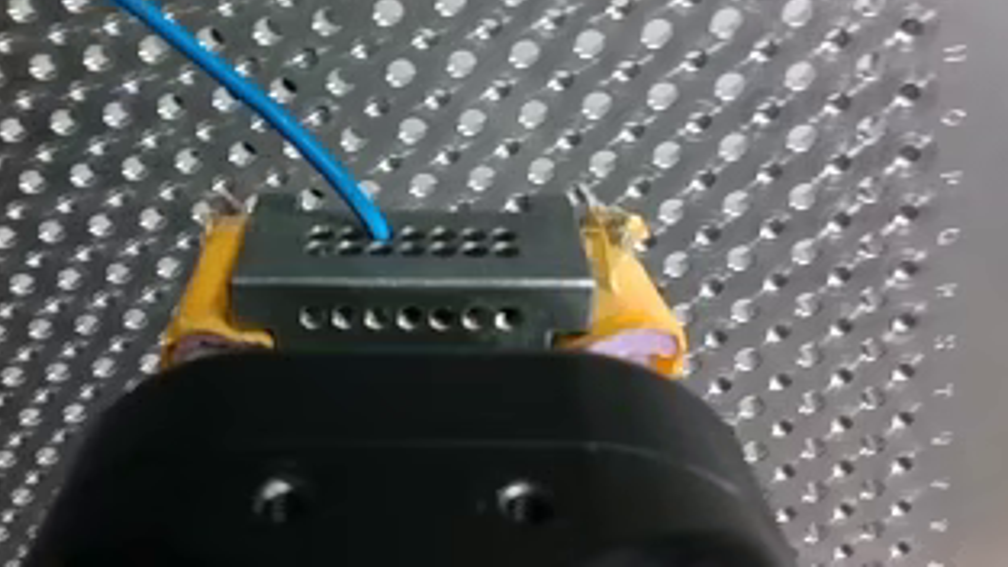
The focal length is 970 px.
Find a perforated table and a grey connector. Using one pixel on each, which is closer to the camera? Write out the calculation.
Perforated table: pixel (697, 37), depth ≈ 29.7 cm
Grey connector: pixel (407, 269), depth ≈ 11.4 cm
Comparison: 11.4 < 29.7
Answer: grey connector
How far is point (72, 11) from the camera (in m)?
0.319
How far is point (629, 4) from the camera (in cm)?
29.7
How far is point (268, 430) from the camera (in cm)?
8.0
